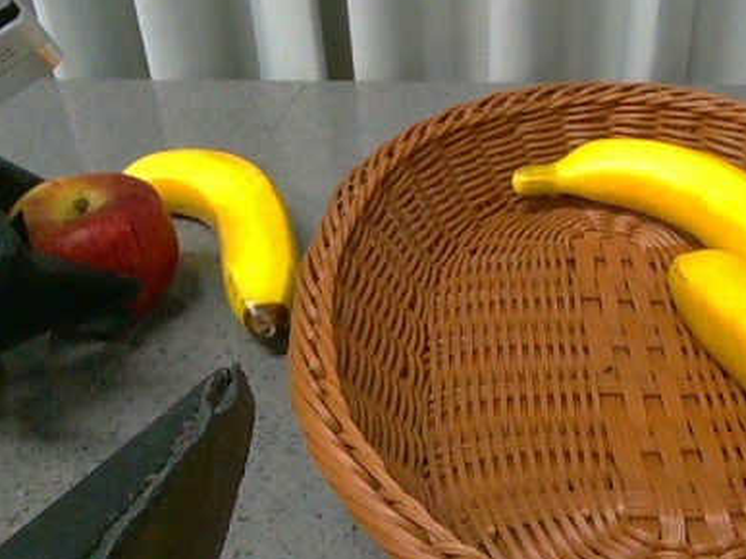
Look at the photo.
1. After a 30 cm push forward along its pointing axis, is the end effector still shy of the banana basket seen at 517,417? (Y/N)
N
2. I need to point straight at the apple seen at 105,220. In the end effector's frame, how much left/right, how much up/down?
Left 171 mm, down 101 mm
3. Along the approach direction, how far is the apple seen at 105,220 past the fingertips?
210 mm
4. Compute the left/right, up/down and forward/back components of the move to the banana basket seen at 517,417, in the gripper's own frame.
Right 7 mm, down 144 mm, forward 137 mm
